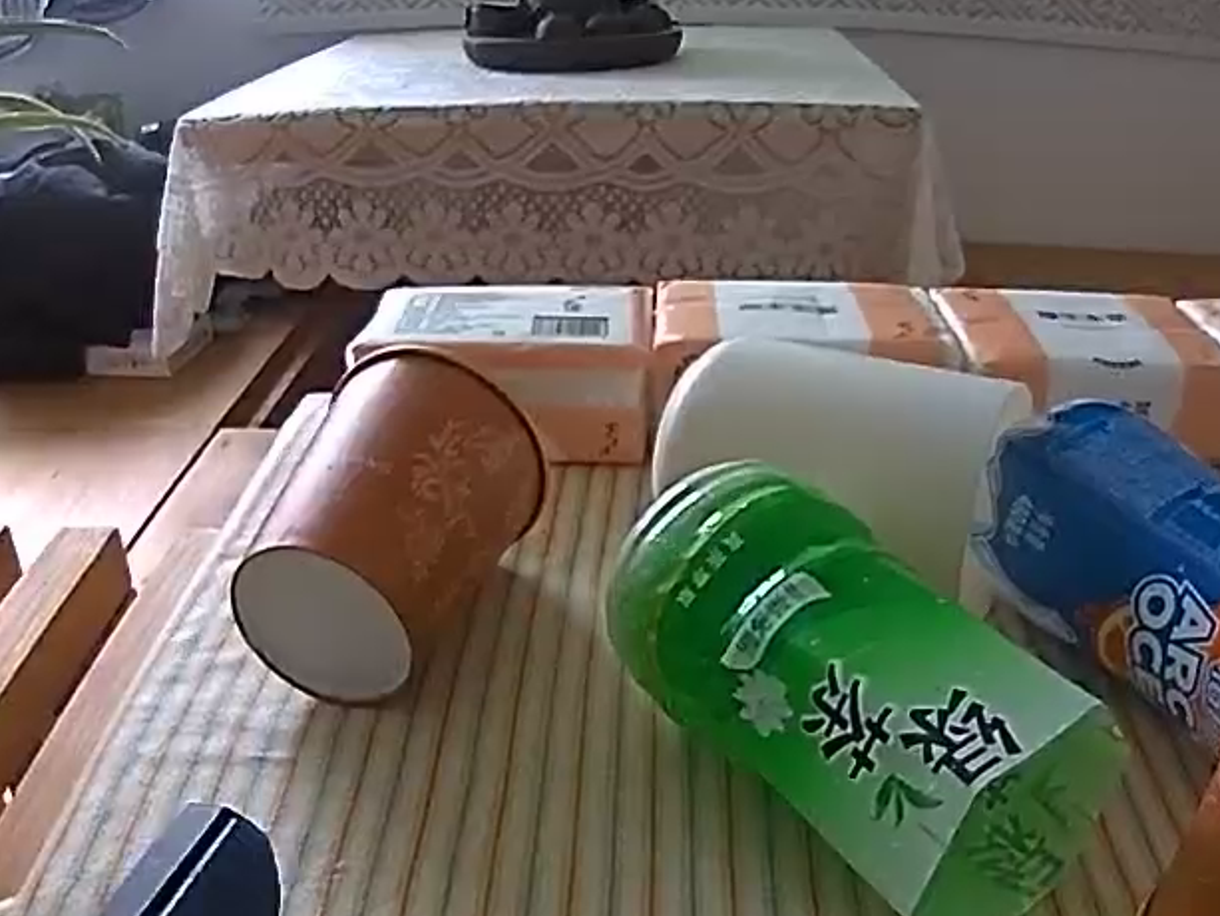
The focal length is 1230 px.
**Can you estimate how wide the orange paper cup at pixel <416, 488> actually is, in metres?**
0.06 metres.

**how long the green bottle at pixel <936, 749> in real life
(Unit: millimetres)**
126 millimetres.

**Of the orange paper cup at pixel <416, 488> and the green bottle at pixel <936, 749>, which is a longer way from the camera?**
The orange paper cup.

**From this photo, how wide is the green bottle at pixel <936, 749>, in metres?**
0.05 metres.

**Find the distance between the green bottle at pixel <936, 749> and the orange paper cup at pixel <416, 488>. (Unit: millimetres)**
160 millimetres.

